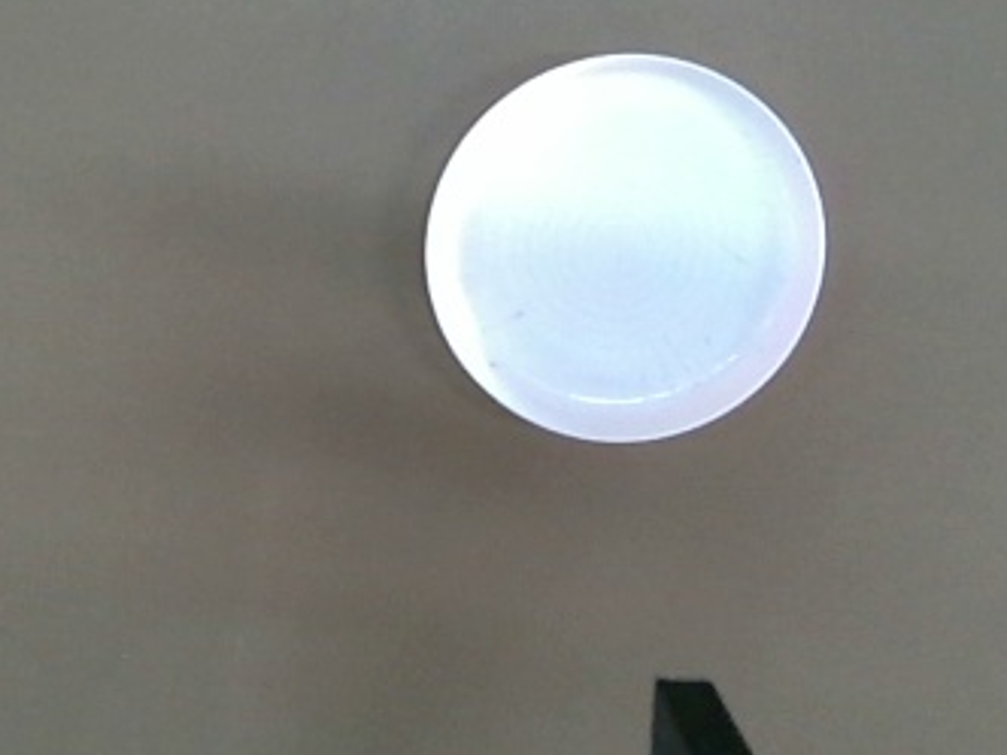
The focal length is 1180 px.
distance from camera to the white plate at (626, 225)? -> about 56.4 cm
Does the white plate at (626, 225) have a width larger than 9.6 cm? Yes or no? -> yes
